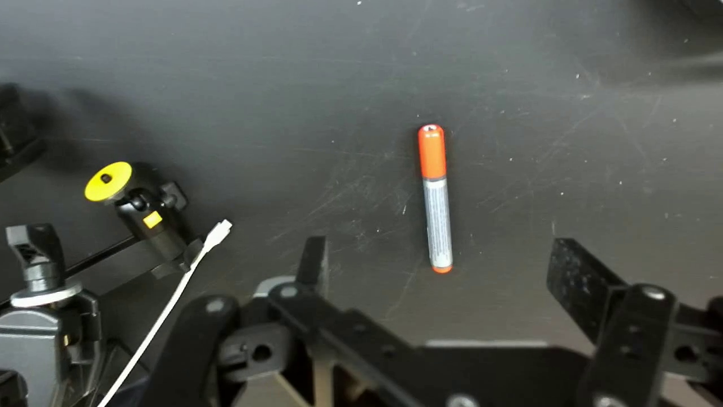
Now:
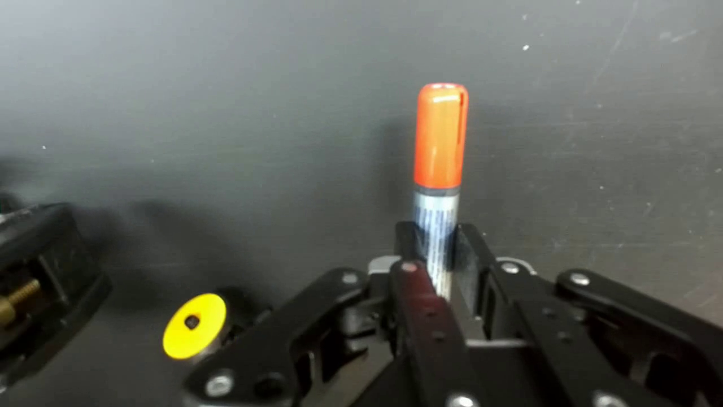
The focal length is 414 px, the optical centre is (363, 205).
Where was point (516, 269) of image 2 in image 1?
on the gripper
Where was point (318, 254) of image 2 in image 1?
[209, 144]
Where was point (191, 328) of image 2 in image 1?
[105, 182]
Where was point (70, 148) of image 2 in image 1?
[13, 39]
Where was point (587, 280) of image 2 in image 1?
on the gripper
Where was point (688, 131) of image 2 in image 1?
[479, 81]
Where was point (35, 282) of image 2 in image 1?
out of view
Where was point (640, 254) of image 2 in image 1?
[447, 169]
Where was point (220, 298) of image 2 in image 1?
[129, 165]
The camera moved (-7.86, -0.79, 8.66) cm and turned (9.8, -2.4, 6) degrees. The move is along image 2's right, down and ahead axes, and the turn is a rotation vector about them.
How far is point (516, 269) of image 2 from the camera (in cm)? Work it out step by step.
In image 1: it moves with the camera, so can't triangulate
Depth: about 12.7 cm
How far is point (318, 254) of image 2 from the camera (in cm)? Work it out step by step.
In image 1: (209, 144)
Lens distortion: small
With the camera's turn undone = (209, 144) rotated by (-9.8, 2.4, -6) degrees = (228, 231)
Shift in x = 228 - 318 = -90 px
Pixels from centre = 228 - 363 = -135 px
Depth = (focal length * move right - pixels from centre * move ahead) / shift = (414 * (-7.86) - (-135) * 8.66) / (-90) = (-3254.04 - (-1169.1)) / (-90) = -2084.94 / (-90) = 23.2 cm
